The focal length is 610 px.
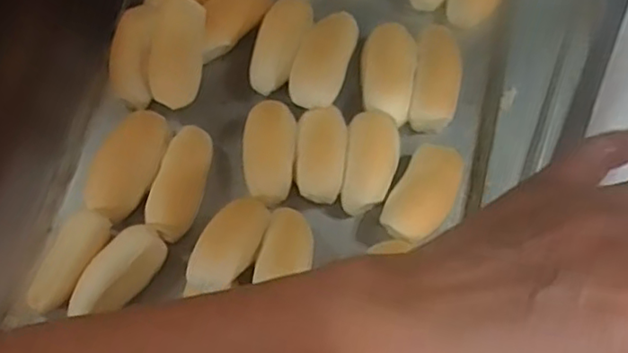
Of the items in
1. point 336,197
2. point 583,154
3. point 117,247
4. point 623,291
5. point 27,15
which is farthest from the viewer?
point 27,15

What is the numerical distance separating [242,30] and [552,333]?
1.253ft

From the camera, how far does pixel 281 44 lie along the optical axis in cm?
48.3

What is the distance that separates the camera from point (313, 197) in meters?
0.469

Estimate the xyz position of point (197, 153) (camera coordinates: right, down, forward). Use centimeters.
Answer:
(-9.0, -1.8, 46.6)

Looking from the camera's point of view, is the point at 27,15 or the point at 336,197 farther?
the point at 27,15

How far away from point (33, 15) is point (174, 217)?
1.118ft

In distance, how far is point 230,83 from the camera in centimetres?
50.9

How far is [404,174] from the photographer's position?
1.560 ft

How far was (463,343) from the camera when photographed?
0.667ft

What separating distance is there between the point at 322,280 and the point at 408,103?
0.279 metres

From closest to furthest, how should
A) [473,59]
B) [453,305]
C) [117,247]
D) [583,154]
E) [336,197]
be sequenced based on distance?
[453,305] → [583,154] → [117,247] → [336,197] → [473,59]

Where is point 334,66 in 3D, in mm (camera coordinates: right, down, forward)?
(16, -85, 478)

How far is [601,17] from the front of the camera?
1.786ft

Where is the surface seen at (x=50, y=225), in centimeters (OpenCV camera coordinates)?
(-20.2, 3.8, 45.9)

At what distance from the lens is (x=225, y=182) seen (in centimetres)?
48.4

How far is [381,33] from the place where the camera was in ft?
1.647

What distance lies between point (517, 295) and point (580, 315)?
0.062 ft

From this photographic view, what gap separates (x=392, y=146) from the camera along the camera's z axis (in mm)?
474

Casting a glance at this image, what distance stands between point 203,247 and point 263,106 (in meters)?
0.124

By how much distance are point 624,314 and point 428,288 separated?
0.196 ft

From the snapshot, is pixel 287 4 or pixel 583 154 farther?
pixel 287 4

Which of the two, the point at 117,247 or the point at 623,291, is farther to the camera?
the point at 117,247
